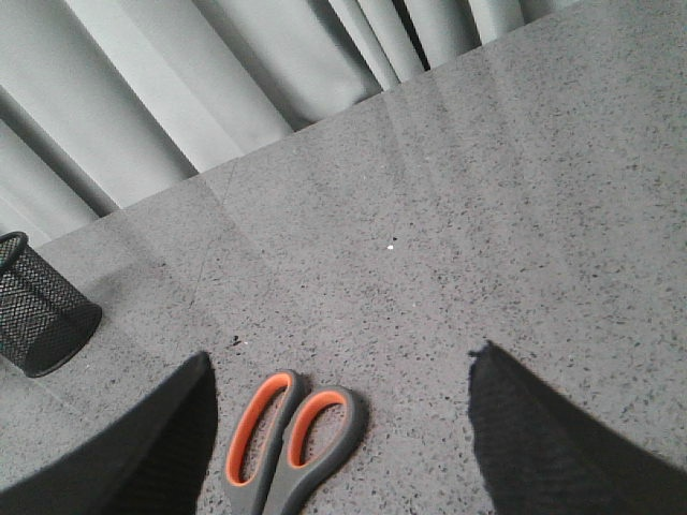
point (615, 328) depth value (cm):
24.6
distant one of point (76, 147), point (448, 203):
point (76, 147)
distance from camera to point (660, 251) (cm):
26.5
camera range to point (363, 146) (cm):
49.6
